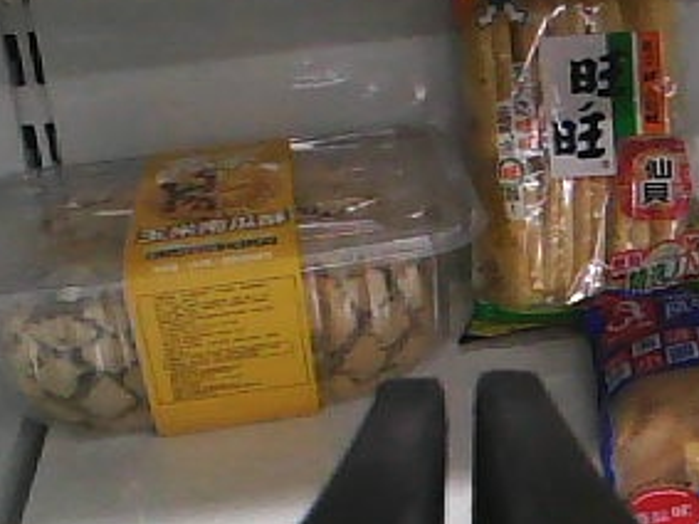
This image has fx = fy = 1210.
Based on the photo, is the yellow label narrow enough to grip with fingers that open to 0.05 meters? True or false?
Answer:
False.
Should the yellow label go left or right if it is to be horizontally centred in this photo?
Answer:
Right.
